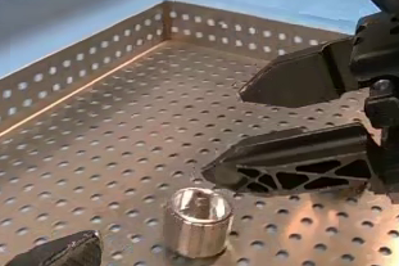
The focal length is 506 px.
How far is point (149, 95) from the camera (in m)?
0.410
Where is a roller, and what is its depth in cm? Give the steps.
Location: (196, 219)
Opposite edges: (189, 258), (203, 188)
Size in the image = √((203 - 189)² + (258 - 188)²) = 71 px
Real size ≈ 3.8 cm
Distance = focal length · real size / size in the image = 506 · 3.8 / 71 = 27.1 cm
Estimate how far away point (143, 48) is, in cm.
47.6
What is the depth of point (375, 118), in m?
0.184
